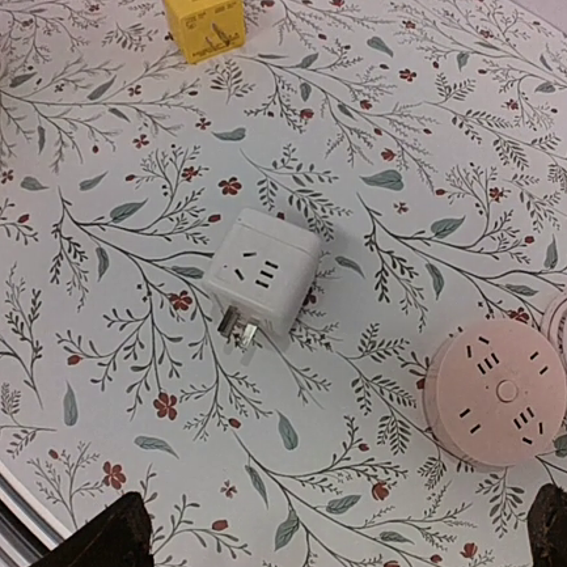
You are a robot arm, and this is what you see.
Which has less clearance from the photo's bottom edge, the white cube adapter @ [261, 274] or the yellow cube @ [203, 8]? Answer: the white cube adapter
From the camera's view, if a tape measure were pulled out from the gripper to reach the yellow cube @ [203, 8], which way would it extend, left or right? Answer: left
